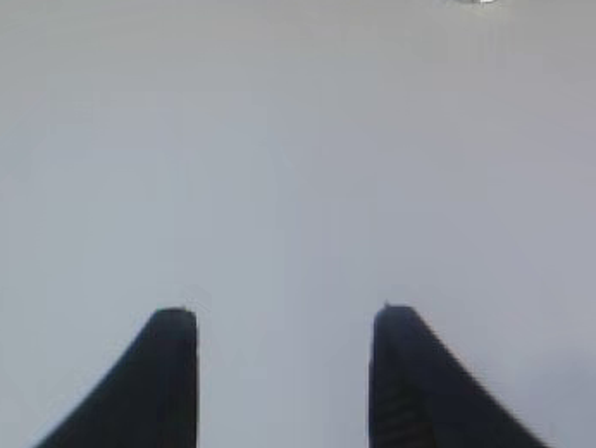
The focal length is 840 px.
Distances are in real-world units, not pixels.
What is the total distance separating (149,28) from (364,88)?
0.131 m

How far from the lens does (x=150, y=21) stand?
1.575ft

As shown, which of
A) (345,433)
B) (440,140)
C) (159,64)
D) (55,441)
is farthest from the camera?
(159,64)

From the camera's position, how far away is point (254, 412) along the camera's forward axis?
0.351m

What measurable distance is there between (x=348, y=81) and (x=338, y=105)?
19 millimetres

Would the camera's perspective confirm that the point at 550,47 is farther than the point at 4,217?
Yes

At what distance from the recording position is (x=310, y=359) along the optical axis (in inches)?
14.30

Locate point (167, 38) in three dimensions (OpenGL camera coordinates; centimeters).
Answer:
(-7.4, 10.5, -47.2)

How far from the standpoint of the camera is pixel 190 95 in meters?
0.447

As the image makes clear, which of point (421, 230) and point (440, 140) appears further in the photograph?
point (440, 140)

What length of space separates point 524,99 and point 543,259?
0.318 ft

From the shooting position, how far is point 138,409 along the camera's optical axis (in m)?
0.091

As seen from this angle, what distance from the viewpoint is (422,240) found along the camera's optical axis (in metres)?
0.395

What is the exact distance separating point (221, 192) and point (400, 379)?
318 mm

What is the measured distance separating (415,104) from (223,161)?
10.6 centimetres

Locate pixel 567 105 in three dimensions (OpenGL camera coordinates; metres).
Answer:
(0.139, 0.061, -0.439)

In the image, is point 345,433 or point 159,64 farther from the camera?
point 159,64

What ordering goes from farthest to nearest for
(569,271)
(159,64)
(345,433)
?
1. (159,64)
2. (569,271)
3. (345,433)

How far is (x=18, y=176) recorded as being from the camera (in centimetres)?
41.8

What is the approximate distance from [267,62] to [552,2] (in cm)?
16.8

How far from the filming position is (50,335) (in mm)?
371

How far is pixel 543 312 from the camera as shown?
1.228ft

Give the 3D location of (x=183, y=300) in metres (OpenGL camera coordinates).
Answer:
(-0.051, -0.034, -0.379)
